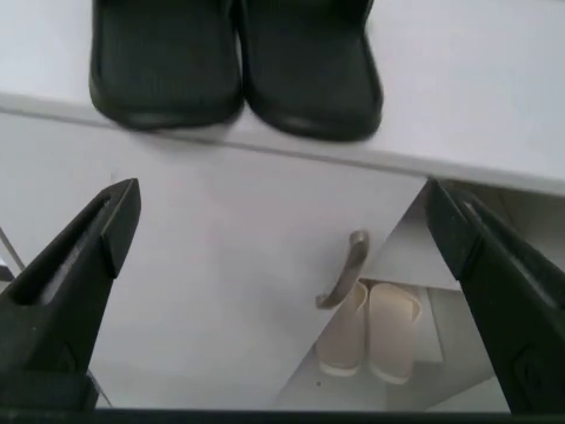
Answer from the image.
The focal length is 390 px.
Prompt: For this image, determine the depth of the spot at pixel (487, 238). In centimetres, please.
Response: 9.6 centimetres

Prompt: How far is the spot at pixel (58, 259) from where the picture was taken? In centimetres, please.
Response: 8.5 centimetres

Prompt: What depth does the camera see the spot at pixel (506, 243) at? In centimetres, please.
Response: 9.4 centimetres

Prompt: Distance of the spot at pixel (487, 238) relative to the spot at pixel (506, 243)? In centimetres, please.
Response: 0.4 centimetres

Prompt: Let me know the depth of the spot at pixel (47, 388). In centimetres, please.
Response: 5.7 centimetres

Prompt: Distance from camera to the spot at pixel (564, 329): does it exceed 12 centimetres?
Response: No

